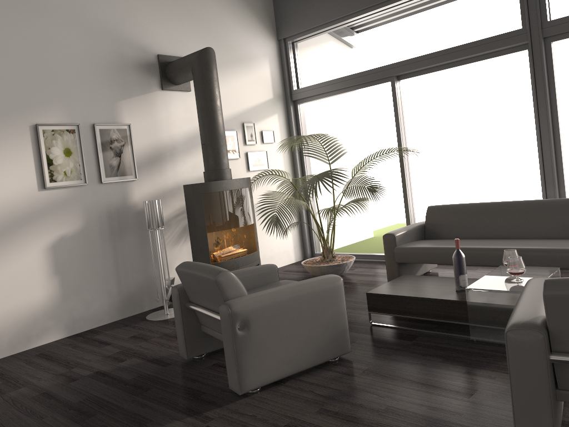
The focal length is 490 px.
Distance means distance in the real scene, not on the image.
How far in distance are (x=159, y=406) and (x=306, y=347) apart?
91cm

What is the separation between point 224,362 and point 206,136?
2462 millimetres

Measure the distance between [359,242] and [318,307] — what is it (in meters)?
4.94

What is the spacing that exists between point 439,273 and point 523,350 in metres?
3.38

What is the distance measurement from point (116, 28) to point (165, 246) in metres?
2.31

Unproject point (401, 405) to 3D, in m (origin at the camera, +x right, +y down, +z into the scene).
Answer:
(0.59, 1.06, 2.47)

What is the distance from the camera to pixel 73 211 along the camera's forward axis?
456 centimetres

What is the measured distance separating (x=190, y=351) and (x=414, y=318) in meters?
1.70

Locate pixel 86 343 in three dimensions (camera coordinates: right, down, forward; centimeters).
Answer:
(-168, 126, 418)

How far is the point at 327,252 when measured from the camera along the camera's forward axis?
5588 mm

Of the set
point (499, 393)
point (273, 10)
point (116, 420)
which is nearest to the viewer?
point (499, 393)

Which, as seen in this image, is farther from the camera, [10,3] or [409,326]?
[10,3]

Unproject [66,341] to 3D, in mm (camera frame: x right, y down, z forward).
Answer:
(-1907, 1285, 4317)

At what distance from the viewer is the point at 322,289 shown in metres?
3.05

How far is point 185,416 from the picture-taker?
104 inches

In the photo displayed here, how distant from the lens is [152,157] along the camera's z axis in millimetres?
5223

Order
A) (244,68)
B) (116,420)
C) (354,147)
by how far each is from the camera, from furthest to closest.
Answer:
(354,147) → (244,68) → (116,420)

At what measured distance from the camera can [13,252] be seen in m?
4.16

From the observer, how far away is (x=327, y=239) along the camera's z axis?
568 centimetres

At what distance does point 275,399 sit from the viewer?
8.89 feet

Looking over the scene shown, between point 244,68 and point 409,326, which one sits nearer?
point 409,326

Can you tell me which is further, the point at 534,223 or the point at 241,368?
the point at 534,223

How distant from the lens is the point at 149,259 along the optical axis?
512cm
